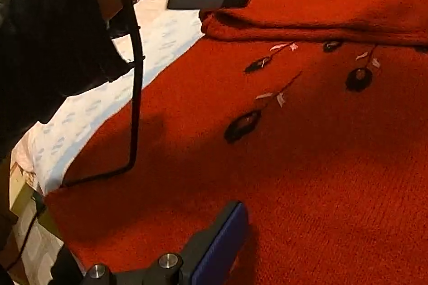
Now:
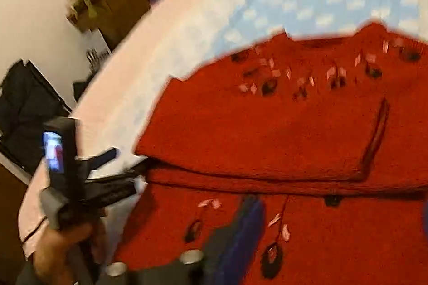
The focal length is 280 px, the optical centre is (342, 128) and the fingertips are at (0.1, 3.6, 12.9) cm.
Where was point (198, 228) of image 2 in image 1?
[266, 62]
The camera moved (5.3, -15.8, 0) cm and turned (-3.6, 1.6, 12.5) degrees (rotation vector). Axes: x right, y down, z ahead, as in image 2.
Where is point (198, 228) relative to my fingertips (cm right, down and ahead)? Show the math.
Same point in image 1: (266, 62)
Lens distortion: too large to triangulate
Depth by eye ≈ 24.0 cm
Right of the camera ≈ -14.3 cm
Down from the camera ≈ 9.9 cm
Offset = (right, down, depth) − fingertips = (-14.3, 9.9, 24.0) − (0.1, 3.6, 12.9) = (-14.4, 6.3, 11.1) cm
Between the fingers? no
